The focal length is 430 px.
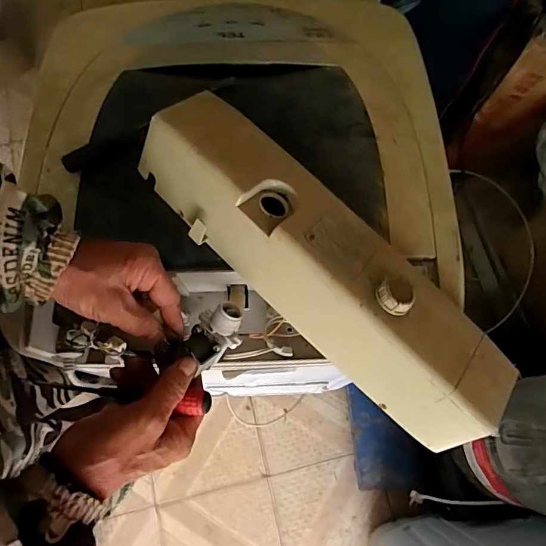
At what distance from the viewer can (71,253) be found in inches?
13.02

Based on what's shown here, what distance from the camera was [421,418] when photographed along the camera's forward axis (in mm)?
403

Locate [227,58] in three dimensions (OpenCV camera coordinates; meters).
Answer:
(-0.055, -0.263, 0.528)

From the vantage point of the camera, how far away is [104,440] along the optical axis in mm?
311

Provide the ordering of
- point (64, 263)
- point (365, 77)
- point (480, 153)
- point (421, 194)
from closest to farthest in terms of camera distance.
point (64, 263) → point (421, 194) → point (365, 77) → point (480, 153)

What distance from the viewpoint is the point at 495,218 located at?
1208 millimetres

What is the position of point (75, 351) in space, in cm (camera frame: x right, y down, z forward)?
(-21.7, 8.7, 47.5)

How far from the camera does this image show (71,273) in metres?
0.332

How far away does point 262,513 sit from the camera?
1.135 metres

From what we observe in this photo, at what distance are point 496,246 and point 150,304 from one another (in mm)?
1111

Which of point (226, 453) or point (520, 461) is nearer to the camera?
point (520, 461)

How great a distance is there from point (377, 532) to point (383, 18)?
3.873 ft

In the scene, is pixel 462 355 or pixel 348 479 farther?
pixel 348 479

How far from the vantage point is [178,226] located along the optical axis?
1.468 feet

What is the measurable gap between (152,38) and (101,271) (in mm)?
377

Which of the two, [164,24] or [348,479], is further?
[348,479]

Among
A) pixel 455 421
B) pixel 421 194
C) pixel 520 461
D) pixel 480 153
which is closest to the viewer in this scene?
pixel 455 421

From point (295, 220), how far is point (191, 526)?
1.052 m

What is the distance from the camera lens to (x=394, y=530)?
1060 mm

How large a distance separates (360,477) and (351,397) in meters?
0.211

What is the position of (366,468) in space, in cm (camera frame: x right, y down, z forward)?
(23.9, 49.9, 110.2)

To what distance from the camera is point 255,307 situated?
1.672ft

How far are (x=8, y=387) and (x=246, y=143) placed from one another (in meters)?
0.357
